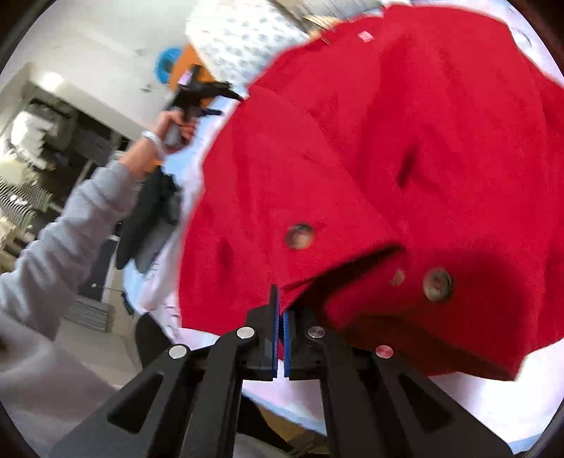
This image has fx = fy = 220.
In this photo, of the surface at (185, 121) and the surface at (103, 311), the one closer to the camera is the surface at (185, 121).
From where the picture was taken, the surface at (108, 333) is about 1.78 meters away.
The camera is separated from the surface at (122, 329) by 1.96 meters.
